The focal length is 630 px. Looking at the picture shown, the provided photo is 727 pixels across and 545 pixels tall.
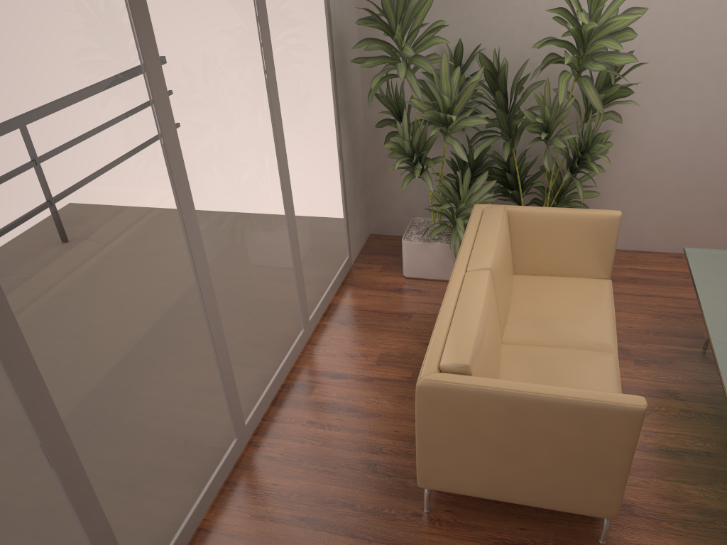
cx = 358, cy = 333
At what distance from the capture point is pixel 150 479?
2536mm

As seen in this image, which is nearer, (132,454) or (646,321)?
(132,454)

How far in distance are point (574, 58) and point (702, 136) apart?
1370mm

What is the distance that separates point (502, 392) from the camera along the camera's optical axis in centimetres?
243

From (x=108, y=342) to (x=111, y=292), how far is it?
0.18 meters

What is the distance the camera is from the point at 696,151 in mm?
4367

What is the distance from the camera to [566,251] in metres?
3.79

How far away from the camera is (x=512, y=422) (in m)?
2.49

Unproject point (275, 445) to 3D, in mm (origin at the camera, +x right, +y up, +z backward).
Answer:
(-454, -606, -3391)

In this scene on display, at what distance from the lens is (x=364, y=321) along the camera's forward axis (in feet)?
14.2

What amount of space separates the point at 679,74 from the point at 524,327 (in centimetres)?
218

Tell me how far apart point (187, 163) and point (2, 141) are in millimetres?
928

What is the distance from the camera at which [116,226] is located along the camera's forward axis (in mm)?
2179

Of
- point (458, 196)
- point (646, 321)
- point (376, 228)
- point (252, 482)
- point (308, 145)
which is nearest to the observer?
point (252, 482)

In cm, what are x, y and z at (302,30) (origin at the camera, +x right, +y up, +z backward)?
(-32, 172, -356)

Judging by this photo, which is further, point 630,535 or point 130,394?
point 630,535

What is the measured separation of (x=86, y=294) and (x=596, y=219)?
9.31 feet

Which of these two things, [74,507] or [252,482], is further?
[252,482]

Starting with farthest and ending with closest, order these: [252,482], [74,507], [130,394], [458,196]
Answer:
1. [458,196]
2. [252,482]
3. [130,394]
4. [74,507]

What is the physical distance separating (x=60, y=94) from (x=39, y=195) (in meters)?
0.32

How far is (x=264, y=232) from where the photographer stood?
11.0 feet

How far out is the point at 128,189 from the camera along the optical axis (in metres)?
2.22

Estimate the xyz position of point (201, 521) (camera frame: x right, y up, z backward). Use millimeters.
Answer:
(-751, -902, -2997)
